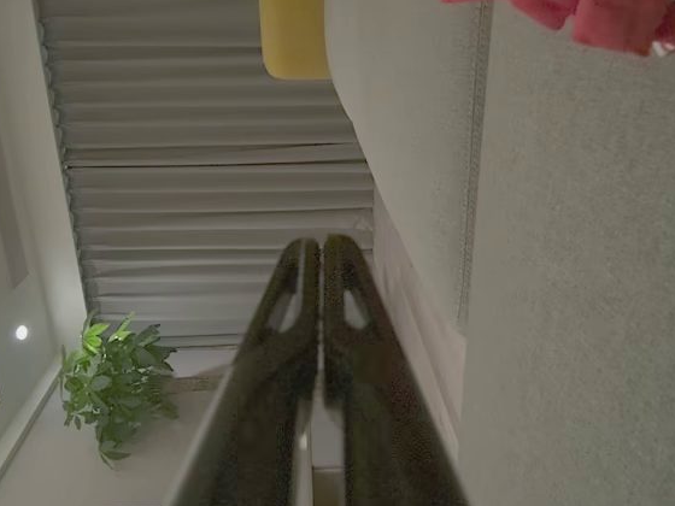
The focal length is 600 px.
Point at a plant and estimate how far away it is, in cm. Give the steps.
Location: (116, 383)
Edge pixels: (71, 426), (161, 336)
Apparent size = sqrt((161 - 71)^2 + (426 - 336)^2) = 127 px
True size: about 76.1 cm
Depth = focal length * true size / apparent size = 600 * 76.1 / 127 = 359.5 cm
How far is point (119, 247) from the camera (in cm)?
399.8
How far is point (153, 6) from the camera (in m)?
3.488
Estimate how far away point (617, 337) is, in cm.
21.4
